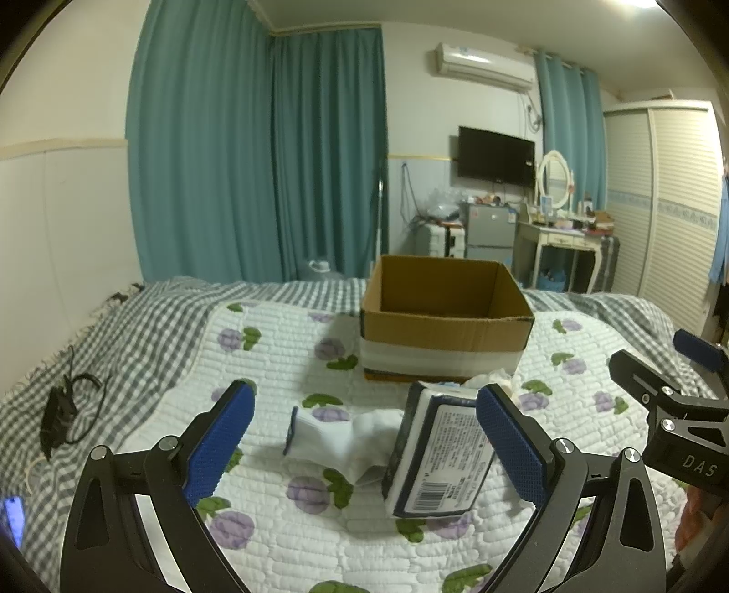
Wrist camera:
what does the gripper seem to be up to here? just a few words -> handling a package on the bed
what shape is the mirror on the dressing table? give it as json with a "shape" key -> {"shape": "oval"}
Checking: how far is the point at [375, 234] from the spot near [339, 436]? -> 83.1 inches
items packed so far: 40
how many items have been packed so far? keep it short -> 40 items
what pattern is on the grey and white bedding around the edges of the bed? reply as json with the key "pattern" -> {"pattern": "checkered"}
